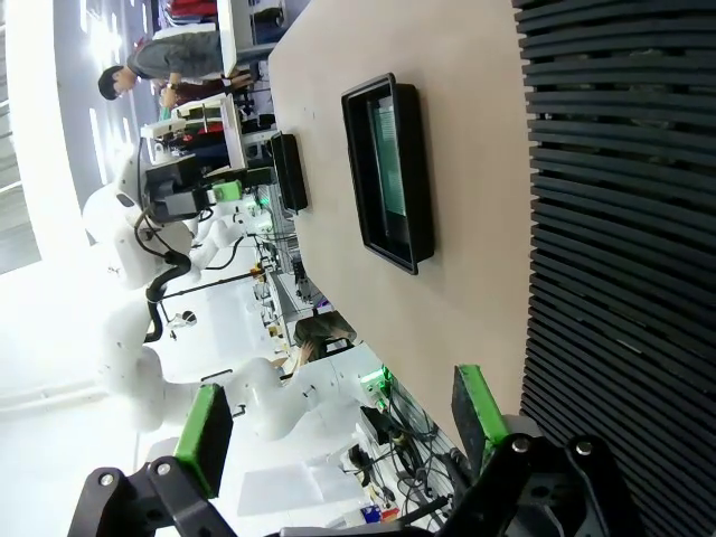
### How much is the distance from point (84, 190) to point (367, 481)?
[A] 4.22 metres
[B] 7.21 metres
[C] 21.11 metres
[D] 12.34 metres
A

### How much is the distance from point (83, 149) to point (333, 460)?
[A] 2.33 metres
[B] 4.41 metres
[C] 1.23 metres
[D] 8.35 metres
B

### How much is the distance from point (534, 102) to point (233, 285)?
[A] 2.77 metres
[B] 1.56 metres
A

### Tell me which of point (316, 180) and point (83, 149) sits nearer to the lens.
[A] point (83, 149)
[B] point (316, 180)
B

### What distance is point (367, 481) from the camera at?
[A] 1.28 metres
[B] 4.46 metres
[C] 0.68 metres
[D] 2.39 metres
A

